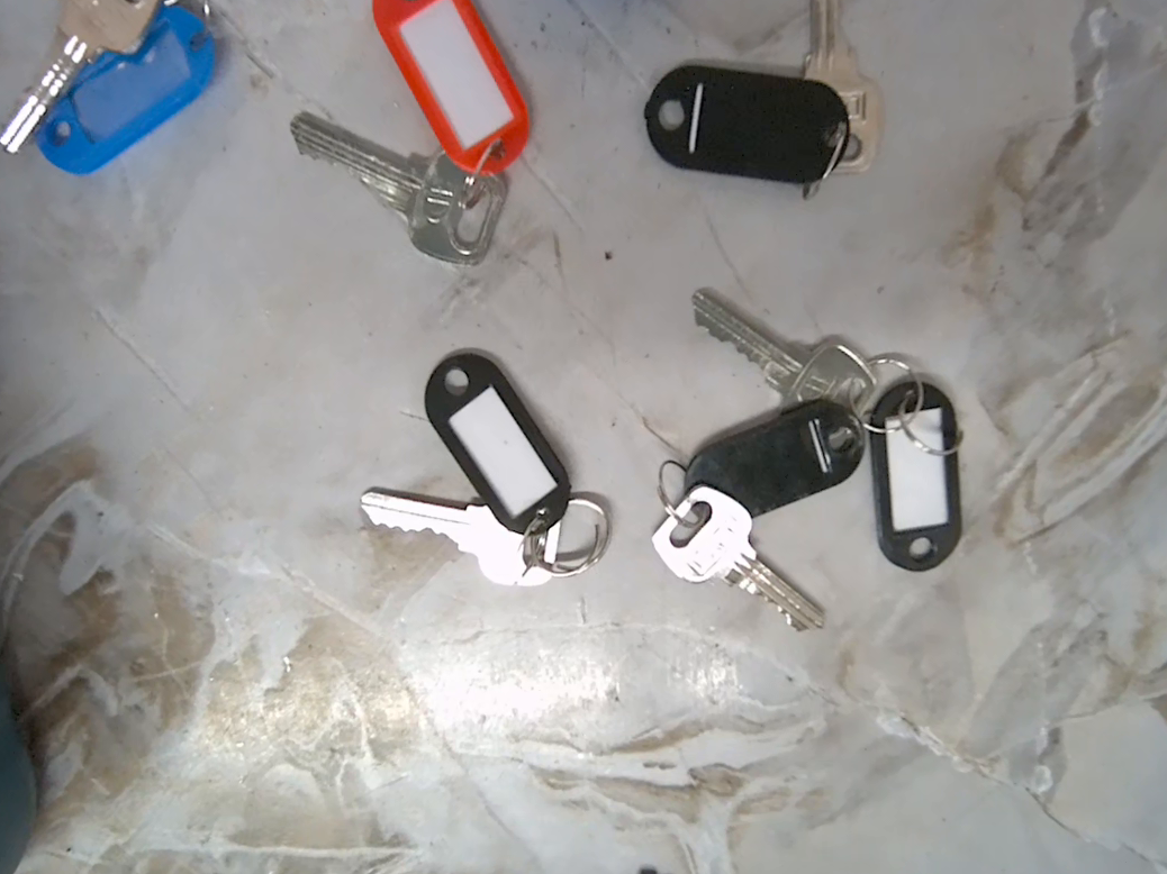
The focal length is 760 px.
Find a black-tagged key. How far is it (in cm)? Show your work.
Location: (733, 120)
Edge pixels: (646, 109), (845, 136)
Span in the image = sqrt((845 - 646)**2 + (136 - 109)**2) = 201 px
Physical span ~ 4.8 cm
Distance = focal length * physical span / span in the image = 760 * 4.8 / 201 = 18.1 cm
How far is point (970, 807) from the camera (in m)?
0.225
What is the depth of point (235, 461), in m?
0.199
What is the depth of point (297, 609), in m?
0.207
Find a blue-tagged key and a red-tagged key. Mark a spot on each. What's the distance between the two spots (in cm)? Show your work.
Blue-tagged key: pixel (141, 88), depth ~ 17.6 cm
Red-tagged key: pixel (426, 12), depth ~ 17.5 cm
Gap across the image ~ 6.8 cm
Depth gap = 17.6 - 17.5 = 0.1 cm
Total distance = sqrt(gap across the image**2 + depth gap**2) = sqrt(6.8**2 + 0.1**2) = 6.8 cm
